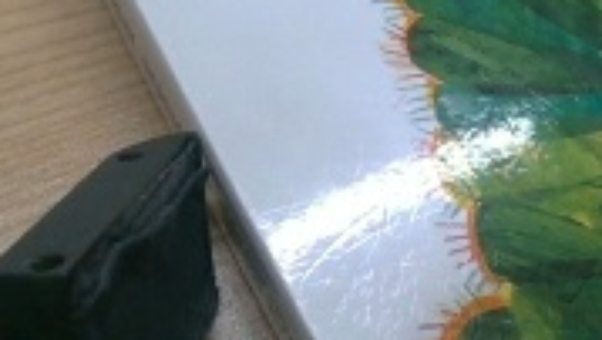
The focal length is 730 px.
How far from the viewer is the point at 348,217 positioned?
0.09 metres

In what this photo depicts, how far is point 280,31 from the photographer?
101mm

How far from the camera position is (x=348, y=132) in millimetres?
94

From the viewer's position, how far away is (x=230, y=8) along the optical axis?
0.325 ft

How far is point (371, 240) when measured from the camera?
89mm

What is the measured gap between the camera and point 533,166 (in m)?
0.10

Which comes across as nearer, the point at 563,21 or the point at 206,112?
the point at 206,112

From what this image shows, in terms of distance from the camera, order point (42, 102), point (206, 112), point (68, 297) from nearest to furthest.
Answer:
point (68, 297) → point (206, 112) → point (42, 102)

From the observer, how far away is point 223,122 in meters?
0.09

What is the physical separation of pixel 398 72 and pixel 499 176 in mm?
19

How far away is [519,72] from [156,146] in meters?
0.05

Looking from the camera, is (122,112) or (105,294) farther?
(122,112)

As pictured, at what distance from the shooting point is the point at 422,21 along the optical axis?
0.10 meters

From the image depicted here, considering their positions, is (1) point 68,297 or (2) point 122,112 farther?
(2) point 122,112

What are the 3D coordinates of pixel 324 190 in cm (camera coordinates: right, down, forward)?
(0.3, 0.2, 8.9)

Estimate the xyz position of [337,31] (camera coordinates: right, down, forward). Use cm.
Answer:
(0.5, -1.9, 10.0)

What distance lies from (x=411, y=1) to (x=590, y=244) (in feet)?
0.14

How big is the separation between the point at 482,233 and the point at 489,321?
0.45 inches

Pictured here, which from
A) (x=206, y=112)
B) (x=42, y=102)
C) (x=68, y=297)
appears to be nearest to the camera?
(x=68, y=297)

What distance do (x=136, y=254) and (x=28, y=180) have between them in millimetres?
41

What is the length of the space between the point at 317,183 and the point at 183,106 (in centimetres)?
2.0

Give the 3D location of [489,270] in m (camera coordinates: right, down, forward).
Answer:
(0.025, 0.013, 0.092)

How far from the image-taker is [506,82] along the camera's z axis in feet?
0.33
